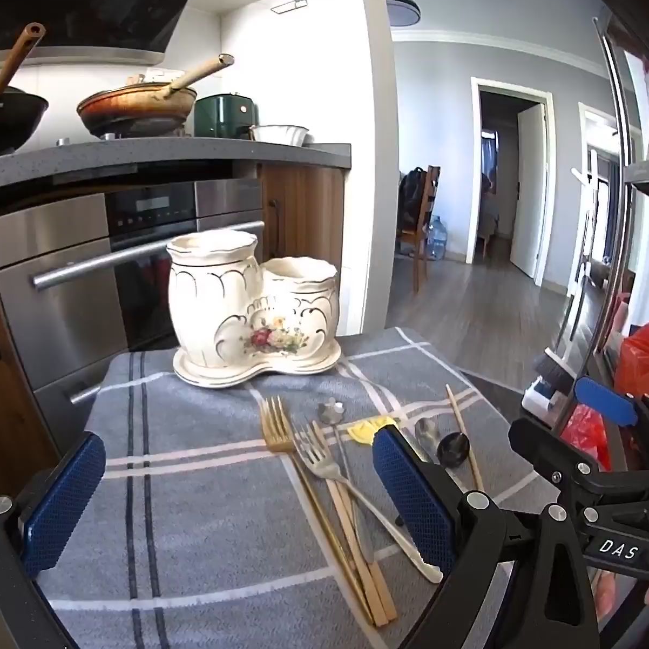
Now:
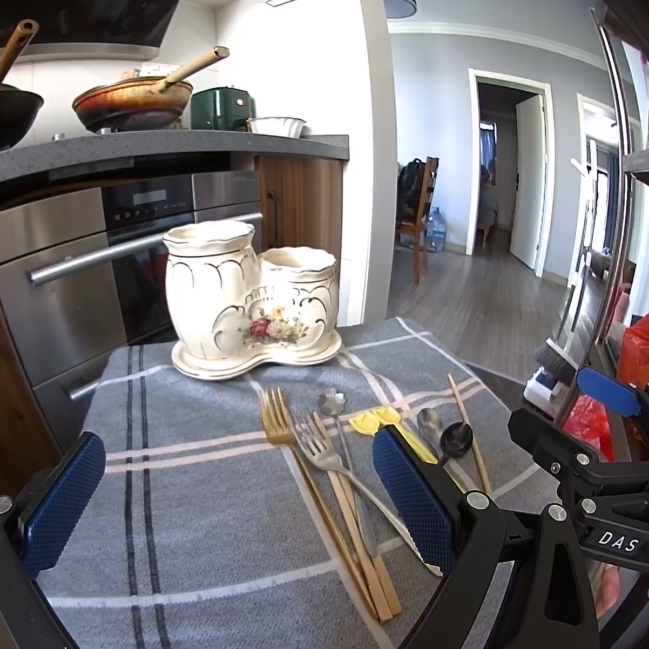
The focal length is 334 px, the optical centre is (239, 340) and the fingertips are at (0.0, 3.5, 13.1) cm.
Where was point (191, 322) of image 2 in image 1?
[193, 330]
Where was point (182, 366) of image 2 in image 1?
[183, 374]
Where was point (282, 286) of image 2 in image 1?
[283, 297]
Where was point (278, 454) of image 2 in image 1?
[278, 463]
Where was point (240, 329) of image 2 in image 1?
[241, 338]
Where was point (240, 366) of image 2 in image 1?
[241, 374]
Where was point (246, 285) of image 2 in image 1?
[248, 295]
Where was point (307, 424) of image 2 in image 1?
[306, 433]
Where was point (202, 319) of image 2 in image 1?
[204, 328]
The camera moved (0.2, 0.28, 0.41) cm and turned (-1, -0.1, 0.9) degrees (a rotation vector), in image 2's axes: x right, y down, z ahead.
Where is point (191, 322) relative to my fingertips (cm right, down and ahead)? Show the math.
In image 1: (193, 330)
Lens distortion: small
Without the rotation = (193, 330) rotated by (1, 0.1, -0.9) degrees = (193, 325)
Shift in y = 325 - 322 = 3 px, too small to triangulate
Depth by eye ≈ 29.9 cm
Right of the camera = (x - centre x) * depth / focal length = (191 - 239) * 29.9 / 334 = -4.3 cm
Down from the camera = (y - centre y) * depth / focal length = (322 - 340) * 29.9 / 334 = -1.6 cm
Offset = (right, down, depth) - fingertips = (-4.3, -1.6, 29.9) - (0.0, 3.5, 13.1) = (-4.3, -5.1, 16.8) cm
Between the fingers? no
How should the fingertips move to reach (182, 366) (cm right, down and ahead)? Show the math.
In image 1: (183, 374)
Lens distortion: small
Without the rotation = (183, 374) rotated by (1, 0.1, -0.9) degrees = (184, 369)
Shift in y = 369 - 366 = 3 px, too small to triangulate
Depth by eye ≈ 33.6 cm
Right of the camera ≈ -5.9 cm
Down from the camera ≈ 2.7 cm
Offset = (right, down, depth) - fingertips = (-5.9, 2.7, 33.6) - (0.0, 3.5, 13.1) = (-5.9, -0.8, 20.5) cm
Between the fingers? no
